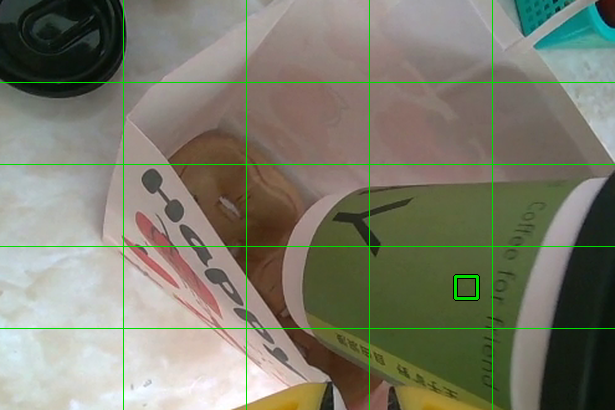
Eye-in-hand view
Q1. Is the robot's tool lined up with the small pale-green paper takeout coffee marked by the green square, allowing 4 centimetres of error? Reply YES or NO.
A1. YES

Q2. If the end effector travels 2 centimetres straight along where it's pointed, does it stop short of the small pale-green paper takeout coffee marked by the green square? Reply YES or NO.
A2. YES

